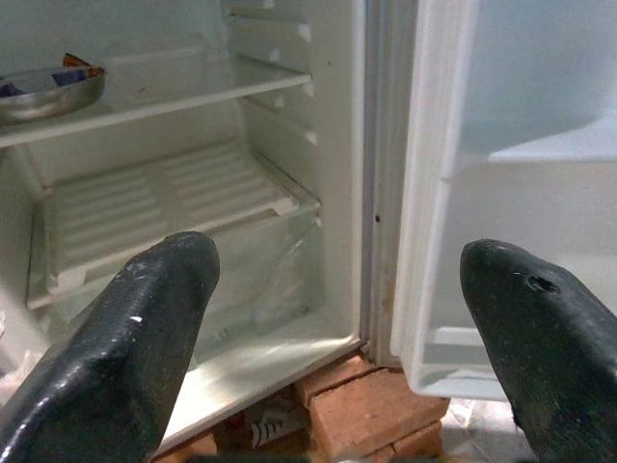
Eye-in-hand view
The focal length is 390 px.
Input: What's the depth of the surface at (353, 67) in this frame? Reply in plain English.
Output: Looks like 41.8 centimeters.
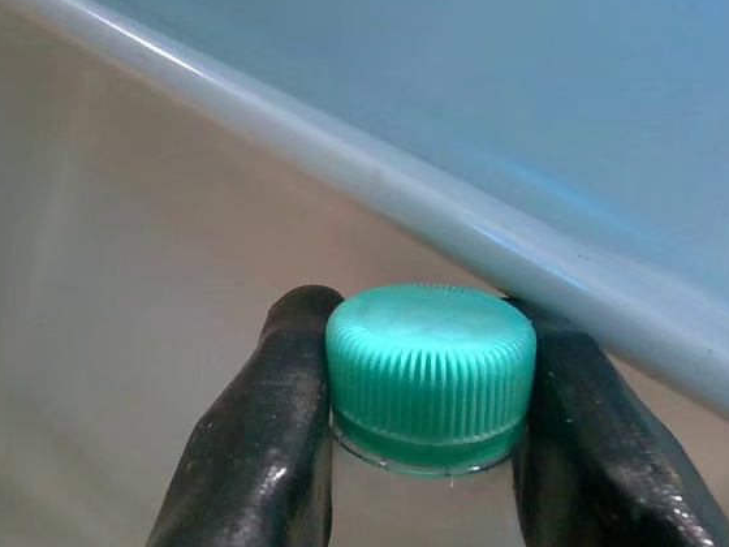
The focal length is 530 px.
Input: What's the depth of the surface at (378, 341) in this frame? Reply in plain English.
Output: Looks like 6.8 centimeters.
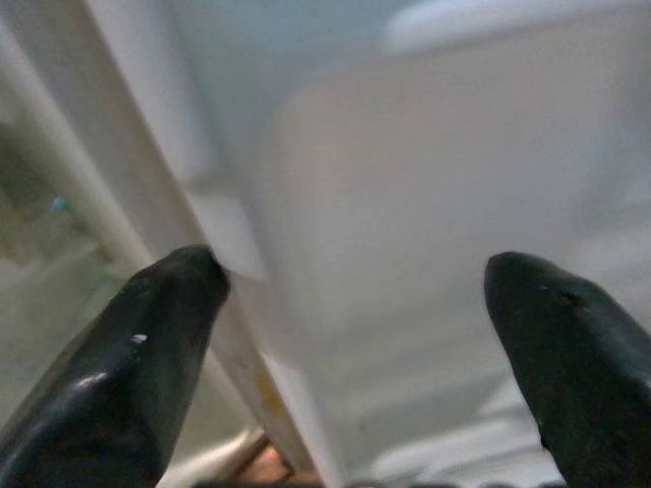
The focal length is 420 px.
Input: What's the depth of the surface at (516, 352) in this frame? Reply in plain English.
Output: Looks like 8.7 centimeters.
